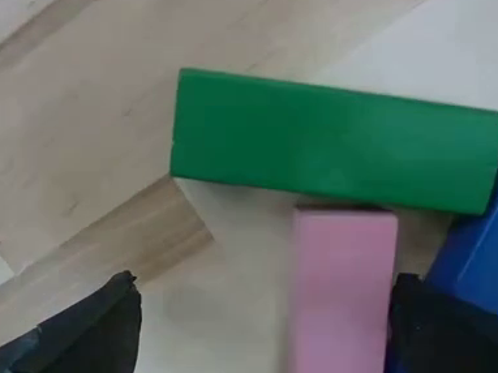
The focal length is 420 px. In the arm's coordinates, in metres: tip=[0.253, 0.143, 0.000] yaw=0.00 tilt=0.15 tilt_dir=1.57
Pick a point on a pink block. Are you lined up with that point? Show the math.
Pink block: at (346, 240)
Going straight down, the gripper lands at: (265, 282)
Error right in the image ≈ 0.018 m
Error up in the image ≈ 0.015 m
Image right, in the arm's axes = (cos(yaw), sin(yaw)) = (cos(0.00), sin(0.00)) = (1.000, 0.000)
Image up, in the arm's axes = (-sin(yaw), cos(yaw)) = (0.000, 1.000)
Move = error right × image right + error up × image up = 0.018 × (1.000, 0.000) + 0.015 × (0.000, 1.000) = (0.018, 0.015) m
New position = tip + move = (0.253, 0.143) + (0.018, 0.015) = (0.271, 0.158) m
Length of the move = √(0.018² + 0.015²) = 0.023 m
Lined up (within 0.02 m)? 0.023 ≥ 0.02, so no
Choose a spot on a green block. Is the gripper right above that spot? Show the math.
Green block: at (320, 141)
Going straight down, the gripper lands at: (265, 282)
Error right in the image ≈ 0.010 m
Error up in the image ≈ 0.039 m
Image right, in the arm's axes = (cos(yaw), sin(yaw)) = (cos(0.00), sin(0.00)) = (1.000, 0.000)
Image up, in the arm's axes = (-sin(yaw), cos(yaw)) = (0.000, 1.000)
Move = error right × image right + error up × image up = 0.010 × (1.000, 0.000) + 0.039 × (0.000, 1.000) = (0.010, 0.039) m
New position = tip + move = (0.253, 0.143) + (0.010, 0.039) = (0.263, 0.182) m
Length of the move = √(0.010² + 0.039²) = 0.040 m
Lined up (within 0.02 m)? 0.040 ≥ 0.02, so no
